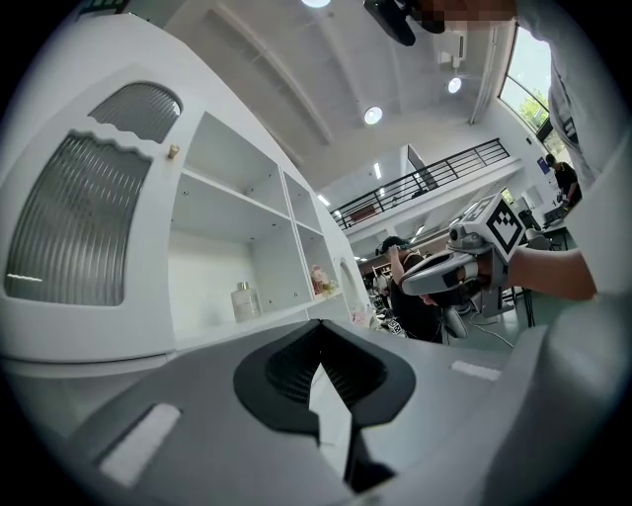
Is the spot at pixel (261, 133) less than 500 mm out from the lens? No
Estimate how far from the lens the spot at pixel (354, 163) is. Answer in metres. 4.442 m
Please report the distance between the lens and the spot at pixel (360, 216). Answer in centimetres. 451.6 cm
